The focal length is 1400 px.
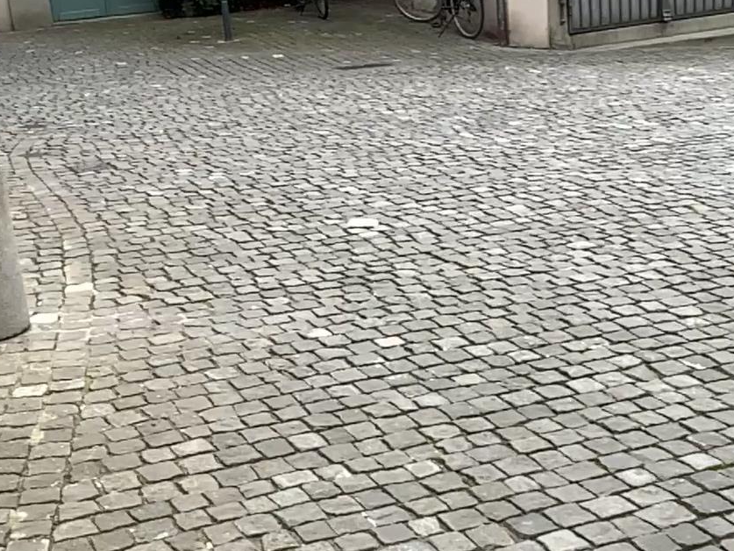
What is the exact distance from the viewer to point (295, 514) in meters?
3.45

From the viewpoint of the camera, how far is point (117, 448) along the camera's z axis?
3.92 m

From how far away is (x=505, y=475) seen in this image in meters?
3.64

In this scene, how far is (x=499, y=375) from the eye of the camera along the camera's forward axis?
4366 millimetres

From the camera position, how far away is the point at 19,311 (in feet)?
16.1
